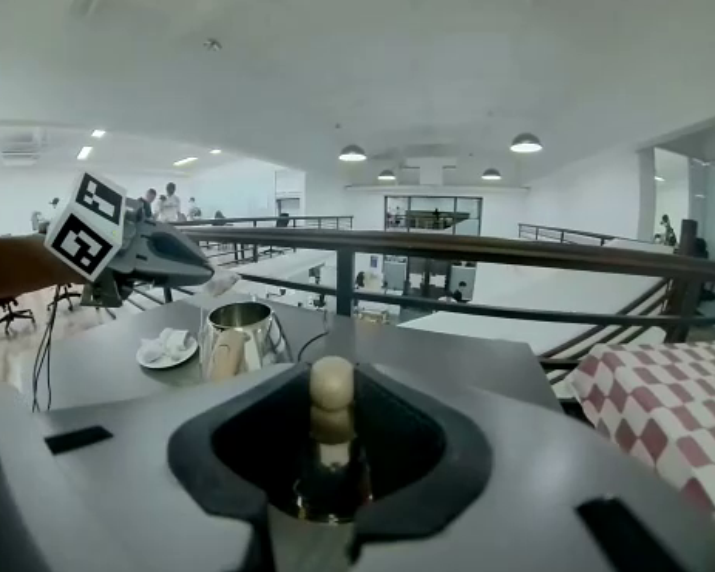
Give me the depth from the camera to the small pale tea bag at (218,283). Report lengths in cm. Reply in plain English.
It's 28.2 cm away.

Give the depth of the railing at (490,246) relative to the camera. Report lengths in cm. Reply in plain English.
The camera is 64.8 cm from the railing at (490,246).

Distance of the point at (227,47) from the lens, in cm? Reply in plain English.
Roughly 165.2 cm from the viewpoint.

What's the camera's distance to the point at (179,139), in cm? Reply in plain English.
Roughly 261.7 cm from the viewpoint.

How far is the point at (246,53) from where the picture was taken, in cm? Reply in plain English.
Roughly 185.7 cm from the viewpoint.

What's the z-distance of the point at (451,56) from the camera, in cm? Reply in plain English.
215.8 cm or so.

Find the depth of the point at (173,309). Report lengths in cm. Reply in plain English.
The depth is 69.6 cm.

